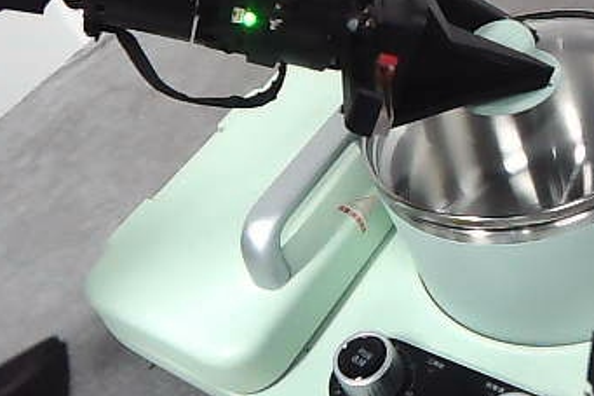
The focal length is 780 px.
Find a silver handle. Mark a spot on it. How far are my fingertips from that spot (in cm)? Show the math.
Where the fingertips would meet: pixel (333, 360), depth ≈ 12.3 cm
Silver handle: pixel (262, 239), depth ≈ 42.5 cm
Ahead = object depth - fingertip depth = 42.5 - 12.3 = 30.2 cm
Right of the fingertips ≈ -3.6 cm
Down from the fingertips ≈ 0.7 cm
Distance = √(ahead² + right² + down²) = √(30.2² + (-3.6)² + 0.7²) = 30.4 cm
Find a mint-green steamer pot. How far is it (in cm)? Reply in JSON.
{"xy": [547, 213], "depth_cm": 33.0}
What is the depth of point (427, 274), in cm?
40.3
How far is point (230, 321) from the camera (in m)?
0.434
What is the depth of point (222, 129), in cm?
57.9
